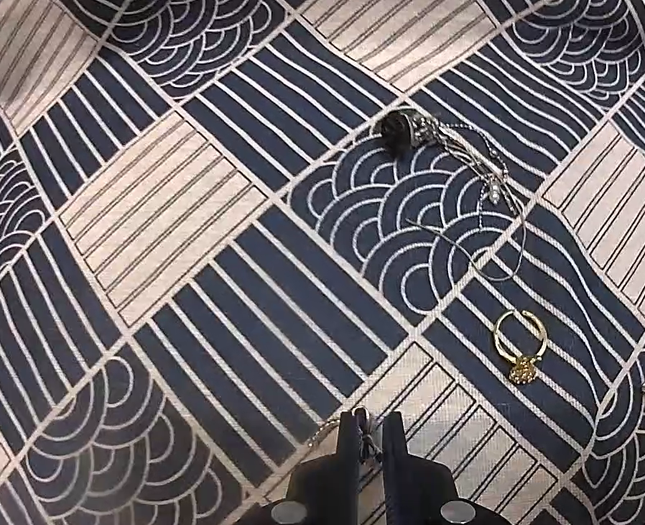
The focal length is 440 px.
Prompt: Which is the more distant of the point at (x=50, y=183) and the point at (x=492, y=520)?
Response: Of the two, the point at (x=50, y=183) and the point at (x=492, y=520), the farther is the point at (x=50, y=183).

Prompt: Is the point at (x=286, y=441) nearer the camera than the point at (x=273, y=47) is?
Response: Yes

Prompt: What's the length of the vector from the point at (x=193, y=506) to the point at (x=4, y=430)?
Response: The distance from the point at (x=193, y=506) to the point at (x=4, y=430) is 9.1 cm.

